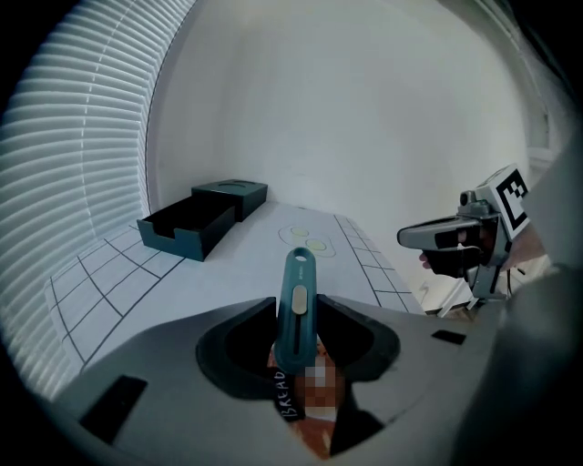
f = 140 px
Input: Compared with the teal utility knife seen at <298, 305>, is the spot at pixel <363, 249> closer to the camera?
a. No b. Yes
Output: a
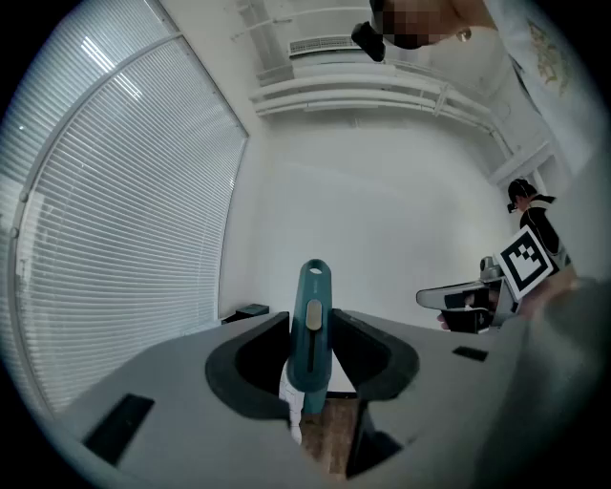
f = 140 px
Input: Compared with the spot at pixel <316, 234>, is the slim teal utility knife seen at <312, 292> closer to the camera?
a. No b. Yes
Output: b
